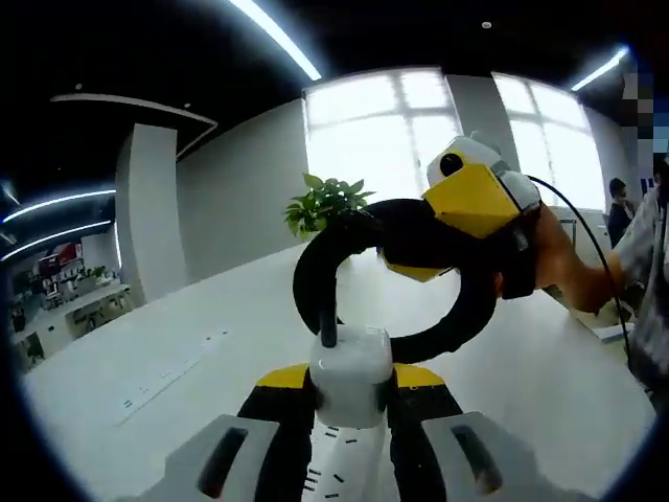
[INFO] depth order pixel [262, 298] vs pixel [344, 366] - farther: pixel [262, 298]
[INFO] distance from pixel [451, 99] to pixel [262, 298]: 2.632 m
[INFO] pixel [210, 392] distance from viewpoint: 0.183 m
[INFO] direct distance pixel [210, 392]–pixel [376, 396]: 0.207 m
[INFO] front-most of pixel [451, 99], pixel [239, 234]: pixel [451, 99]
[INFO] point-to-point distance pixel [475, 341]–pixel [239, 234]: 2.973 m
